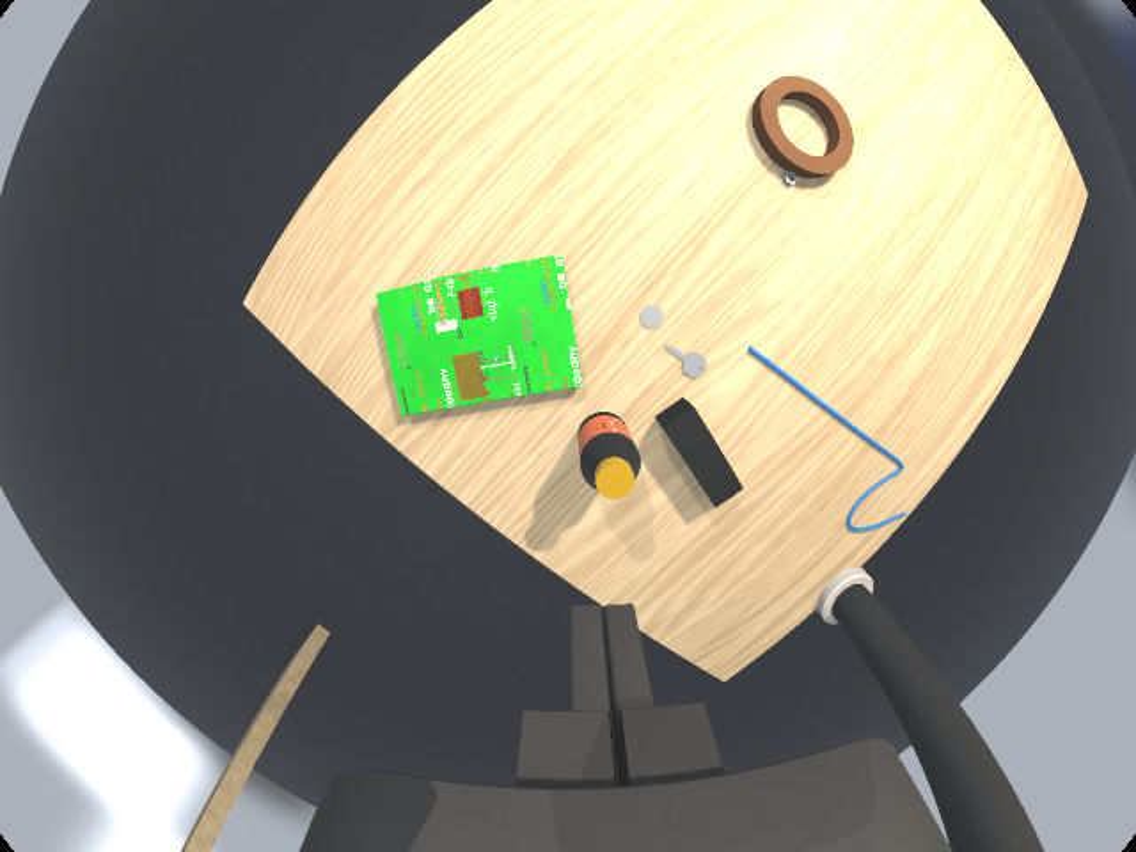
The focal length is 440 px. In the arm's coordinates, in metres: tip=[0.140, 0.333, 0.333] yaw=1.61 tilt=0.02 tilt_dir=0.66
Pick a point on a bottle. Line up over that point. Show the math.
Bottle: at (607, 455)
Where the gripper would land: (576, 404)
Gap right in the picture ≈ 0.021 m
Gap up in the picture ≈ -0.019 m
Picture right, in the arm's axes = (cos(yaw), sin(yaw)) = (cos(1.61), sin(1.61)) = (-0.039, 0.999)
Picture up, in the arm's axes = (-sin(yaw), cos(yaw)) = (-0.999, -0.039)
Move = gap right × picture right + gap up × picture up = 0.021 × (-0.039, 0.999) + (-0.019) × (-0.999, -0.039) = (0.018, 0.022) m
Goal = tip + move = (0.140, 0.333) + (0.018, 0.022) = (0.158, 0.355) m
Distance to move = √(0.018² + 0.022²) = 0.028 m
Lined up before the move (within 0.02 m)? 0.028 ≥ 0.02, so no
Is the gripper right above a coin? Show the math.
Coin: at (652, 316)
Where the gripper would land: (576, 404)
Gap right in the picture ≈ 0.072 m
Gap up in the picture ≈ 0.084 m
Picture right, in the arm's axes = (cos(yaw), sin(yaw)) = (cos(1.61), sin(1.61)) = (-0.039, 0.999)
Picture up, in the arm's axes = (-sin(yaw), cos(yaw)) = (-0.999, -0.039)
Move = gap right × picture right + gap up × picture up = 0.072 × (-0.039, 0.999) + 0.084 × (-0.999, -0.039) = (-0.087, 0.069) m
Goal = tip + move = (0.140, 0.333) + (-0.087, 0.069) = (0.053, 0.402) m
Distance to move = √((-0.087)² + 0.069²) = 0.111 m
Lined up (within 0.02 m)? 0.111 ≥ 0.02, so no
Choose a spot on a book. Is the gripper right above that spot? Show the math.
Book: at (481, 336)
Where the gripper would land: (576, 404)
Gap right in the picture ≈ -0.086 m
Gap up in the picture ≈ 0.069 m
Picture right, in the arm's axes = (cos(yaw), sin(yaw)) = (cos(1.61), sin(1.61)) = (-0.039, 0.999)
Picture up, in the arm's axes = (-sin(yaw), cos(yaw)) = (-0.999, -0.039)
Move = gap right × picture right + gap up × picture up = -0.086 × (-0.039, 0.999) + 0.069 × (-0.999, -0.039) = (-0.066, -0.089) m
Goal = tip + move = (0.140, 0.333) + (-0.066, -0.089) = (0.074, 0.244) m
Distance to move = √((-0.066)² + (-0.089)²) = 0.111 m
Lined up (within 0.02 m)? 0.111 ≥ 0.02, so no
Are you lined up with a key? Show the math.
Key: at (689, 361)
Where the gripper would land: (576, 404)
Gap right in the picture ≈ 0.110 m
Gap up in the picture ≈ 0.042 m
Picture right, in the arm's axes = (cos(yaw), sin(yaw)) = (cos(1.61), sin(1.61)) = (-0.039, 0.999)
Picture up, in the arm's axes = (-sin(yaw), cos(yaw)) = (-0.999, -0.039)
Move = gap right × picture right + gap up × picture up = 0.110 × (-0.039, 0.999) + 0.042 × (-0.999, -0.039) = (-0.046, 0.108) m
Goal = tip + move = (0.140, 0.333) + (-0.046, 0.108) = (0.094, 0.441) m
Distance to move = √((-0.046)² + 0.108²) = 0.117 m
Lined up (within 0.02 m)? 0.117 ≥ 0.02, so no
